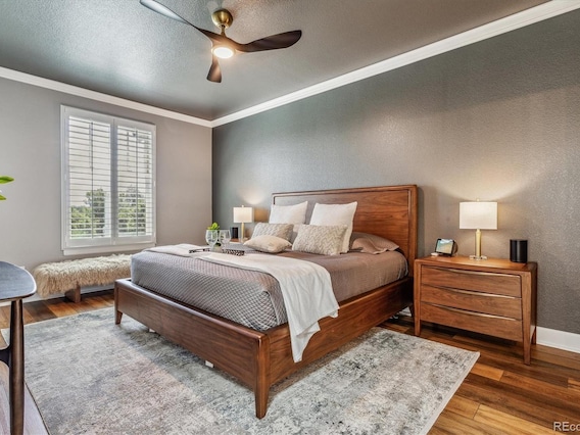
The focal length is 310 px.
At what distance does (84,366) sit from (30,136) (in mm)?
3181

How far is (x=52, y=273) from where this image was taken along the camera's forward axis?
3.60 meters

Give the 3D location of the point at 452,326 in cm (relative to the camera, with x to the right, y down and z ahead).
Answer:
(138, 92, 260)

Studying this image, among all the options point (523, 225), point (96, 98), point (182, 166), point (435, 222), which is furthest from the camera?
point (182, 166)

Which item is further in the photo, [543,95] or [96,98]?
[96,98]

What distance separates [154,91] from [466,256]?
4.41 metres

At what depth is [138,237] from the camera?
488 centimetres

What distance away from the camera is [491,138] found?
2.83 m

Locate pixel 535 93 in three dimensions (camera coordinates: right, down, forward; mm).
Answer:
(2091, -1056, 2610)

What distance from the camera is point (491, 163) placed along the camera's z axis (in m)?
2.83

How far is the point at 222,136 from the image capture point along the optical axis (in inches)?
224

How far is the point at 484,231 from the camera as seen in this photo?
2.90 metres

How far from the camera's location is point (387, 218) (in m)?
3.44

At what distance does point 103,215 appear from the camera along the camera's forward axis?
450 centimetres

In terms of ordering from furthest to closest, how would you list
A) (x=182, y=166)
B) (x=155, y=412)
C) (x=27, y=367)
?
(x=182, y=166) → (x=27, y=367) → (x=155, y=412)

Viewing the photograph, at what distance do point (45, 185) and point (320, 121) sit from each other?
3.66 metres

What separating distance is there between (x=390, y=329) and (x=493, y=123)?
214cm

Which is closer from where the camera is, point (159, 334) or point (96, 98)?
point (159, 334)

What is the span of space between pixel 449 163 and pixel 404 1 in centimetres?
151

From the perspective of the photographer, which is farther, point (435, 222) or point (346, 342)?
point (435, 222)

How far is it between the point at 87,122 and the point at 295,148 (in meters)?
2.93

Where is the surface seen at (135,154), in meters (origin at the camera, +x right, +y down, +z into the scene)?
(-2.41, -0.98, 4.84)

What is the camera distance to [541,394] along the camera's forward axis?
1867 mm
